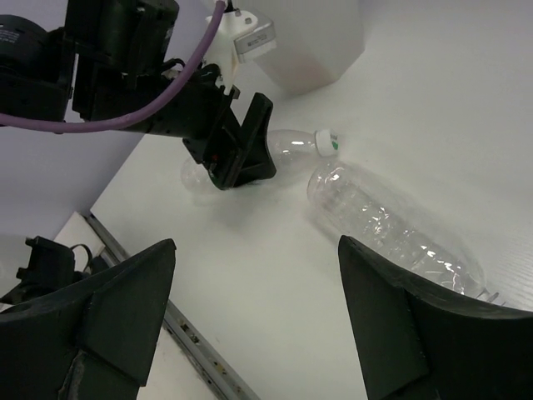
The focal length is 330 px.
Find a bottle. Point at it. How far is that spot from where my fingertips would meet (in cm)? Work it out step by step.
Where the fingertips would meet: pixel (256, 245), depth ~ 14.9 cm
Bottle: pixel (369, 212), depth ~ 35.3 cm
Ahead = object depth - fingertip depth = 35.3 - 14.9 = 20.4 cm
Right of the fingertips ~ 11.4 cm
Down from the fingertips ~ -0.9 cm
Distance = sqrt(ahead**2 + right**2 + down**2) = sqrt(20.4**2 + 11.4**2 + (-0.9)**2) = 23.4 cm
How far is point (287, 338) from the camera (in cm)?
33.9
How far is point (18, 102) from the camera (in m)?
0.226
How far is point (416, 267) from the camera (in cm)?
29.5
